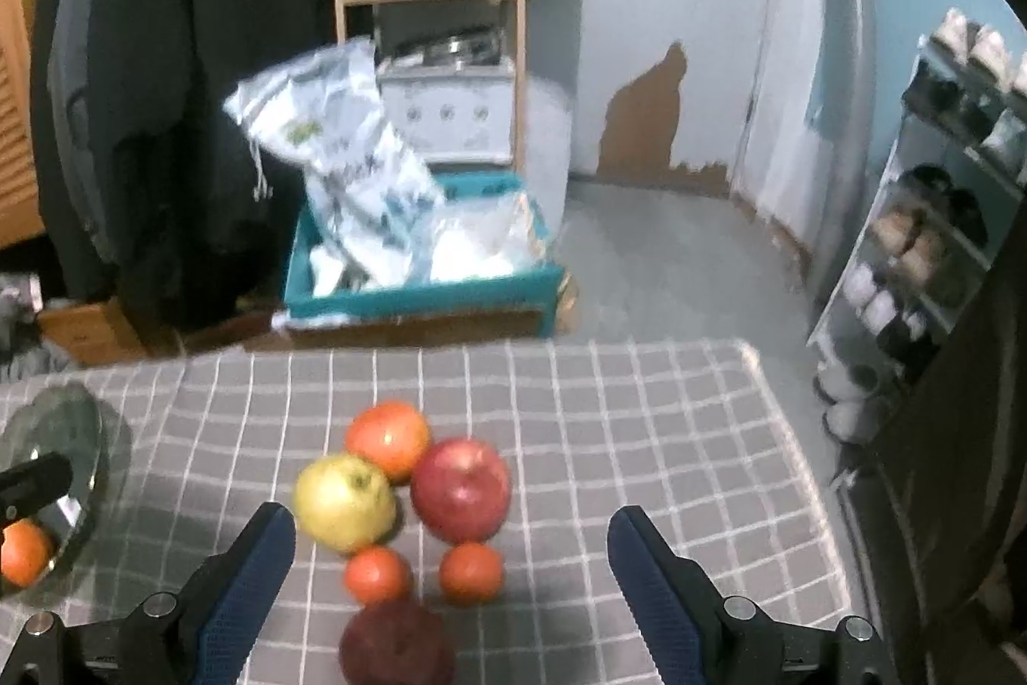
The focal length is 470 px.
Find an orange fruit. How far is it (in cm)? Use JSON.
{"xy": [378, 574], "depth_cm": 28.1}
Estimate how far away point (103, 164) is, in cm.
43.9
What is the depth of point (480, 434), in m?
0.389
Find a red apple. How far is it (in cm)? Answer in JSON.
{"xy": [461, 479], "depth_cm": 29.9}
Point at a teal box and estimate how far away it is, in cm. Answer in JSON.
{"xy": [537, 288], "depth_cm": 56.6}
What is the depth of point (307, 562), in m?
0.322
